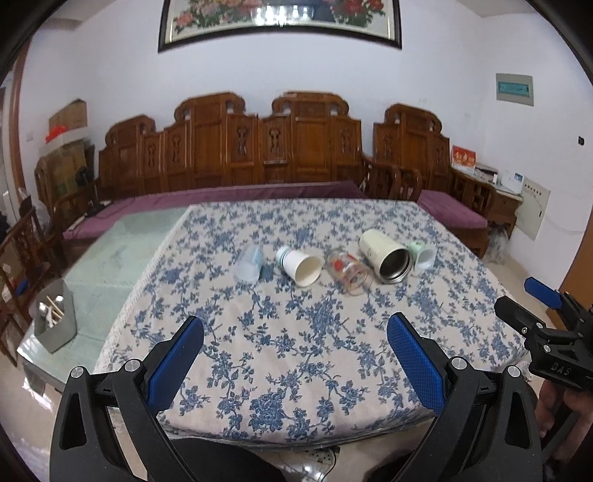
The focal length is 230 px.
### Which object has the greater depth, the white paper cup at (300, 265) or the blue floral tablecloth at (297, 334)?
white paper cup

### need distance the white paper cup at (300, 265) to the small green-white cup at (423, 256)
(in mm) Leave out the unit.
319

### Camera distance of the point at (375, 361), in mm? Leave out the unit.
324

### What's the depth of the small green-white cup at (423, 256) in this frame, in mm? Leave out the unit.
512

### Depth to the point at (245, 154), please. (in mm) Leave out the unit.
1404

### The point at (375, 361) and the blue floral tablecloth at (297, 334): distance, in mm? Leave out the unit.
142

